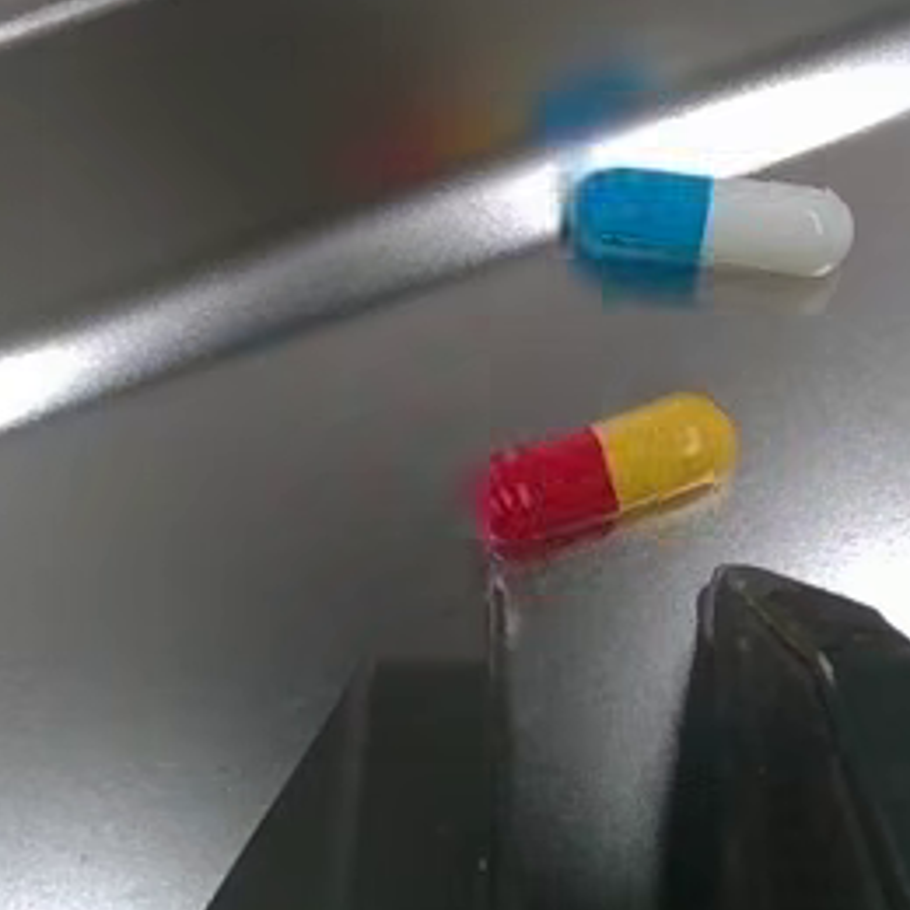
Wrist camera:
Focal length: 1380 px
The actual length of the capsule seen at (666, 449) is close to 2 centimetres.
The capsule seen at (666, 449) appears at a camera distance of 11 centimetres.
